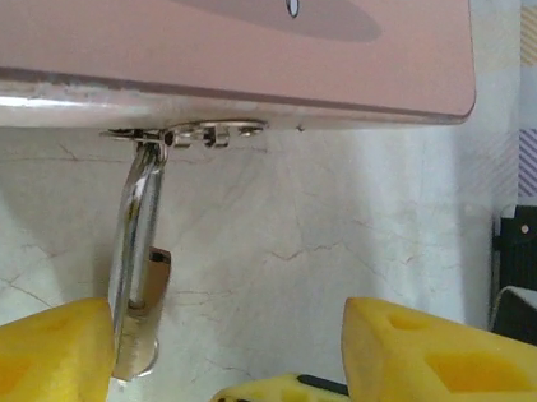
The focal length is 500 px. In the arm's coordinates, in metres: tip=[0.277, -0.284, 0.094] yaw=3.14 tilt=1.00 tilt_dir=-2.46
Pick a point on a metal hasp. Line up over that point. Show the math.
Metal hasp: pixel (133, 309)
Spot straight below the gripper: (20, 280)
Gap right in the picture ≈ 0.017 m
Gap up in the picture ≈ -0.007 m
Picture right, in the arm's axes = (cos(yaw), sin(yaw)) = (cos(3.14), sin(3.14)) = (-1.000, 0.002)
Picture up, in the arm's axes = (-sin(yaw), cos(yaw)) = (-0.002, -1.000)
Move = gap right × picture right + gap up × picture up = 0.017 × (-1.000, 0.002) + (-0.007) × (-0.002, -1.000) = (-0.017, 0.007) m
Goal = tip + move = (0.277, -0.284) + (-0.017, 0.007) = (0.260, -0.277) m
Length of the move = √((-0.017)² + 0.007²) = 0.018 m
Lined up to begin with (within 0.02 m)? 0.018 < 0.02, so yes
